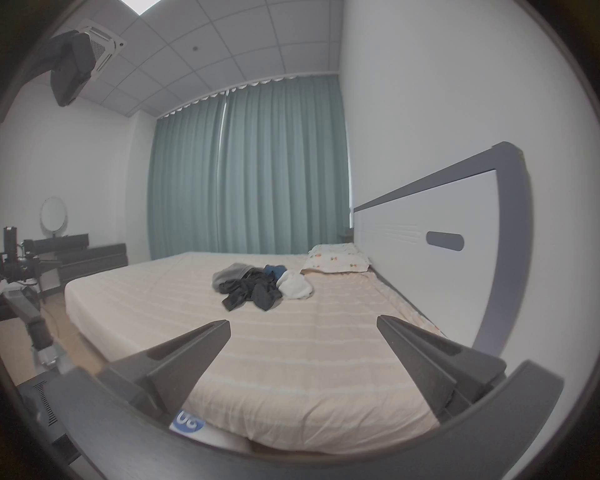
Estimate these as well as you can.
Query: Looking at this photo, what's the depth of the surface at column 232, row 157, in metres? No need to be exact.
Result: 1.92
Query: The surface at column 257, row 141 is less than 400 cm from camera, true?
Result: Yep.
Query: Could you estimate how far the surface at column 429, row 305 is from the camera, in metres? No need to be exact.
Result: 0.38
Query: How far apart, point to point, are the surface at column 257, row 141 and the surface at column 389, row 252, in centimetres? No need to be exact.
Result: 201
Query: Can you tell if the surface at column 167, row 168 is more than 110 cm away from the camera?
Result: Yep.
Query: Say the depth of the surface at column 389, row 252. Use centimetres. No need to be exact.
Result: 71
